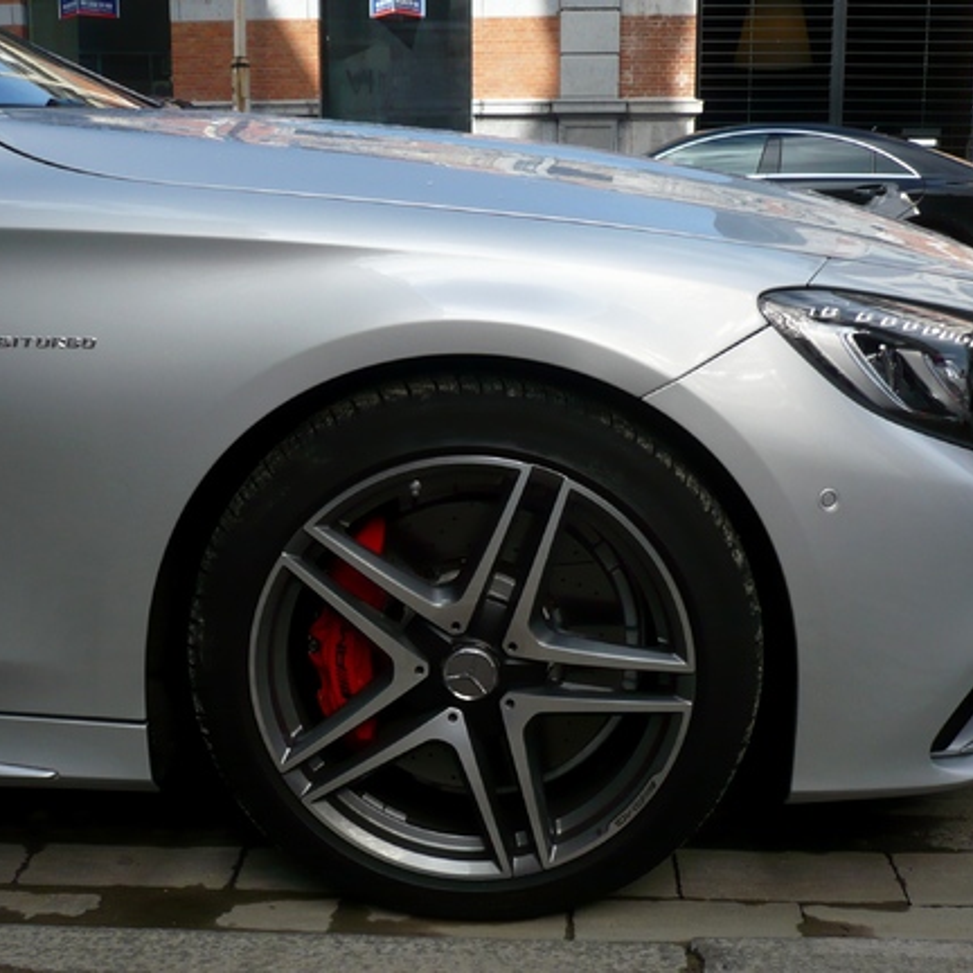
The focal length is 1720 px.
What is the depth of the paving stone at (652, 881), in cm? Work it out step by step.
Edge pixels: (616, 896), (673, 857)
Physical size ≈ 11.7 cm
Size in pixels = sqrt((673 - 616)^2 + (896 - 857)^2) = 69 px
Depth = focal length * physical size / size in pixels = 1720 * 11.7 / 69 = 291.7 cm
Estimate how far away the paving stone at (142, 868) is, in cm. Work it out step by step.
Edge pixels: (28, 864), (233, 868)
Physical size ≈ 36.3 cm
Size in pixels = sqrt((233 - 28)^2 + (868 - 864)^2) = 205 px
Depth = focal length * physical size / size in pixels = 1720 * 36.3 / 205 = 304.6 cm
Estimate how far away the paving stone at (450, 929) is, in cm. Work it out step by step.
Edge pixels: (363, 921), (568, 928)
Physical size ≈ 32.9 cm
Size in pixels = sqrt((568 - 363)^2 + (928 - 921)^2) = 205 px
Depth = focal length * physical size / size in pixels = 1720 * 32.9 / 205 = 276.0 cm
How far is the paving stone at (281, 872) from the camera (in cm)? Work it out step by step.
Edge pixels: (234, 885), (322, 888)
Physical size ≈ 15.3 cm
Size in pixels = sqrt((322 - 234)^2 + (888 - 885)^2) = 88 px
Depth = focal length * physical size / size in pixels = 1720 * 15.3 / 88 = 299.0 cm
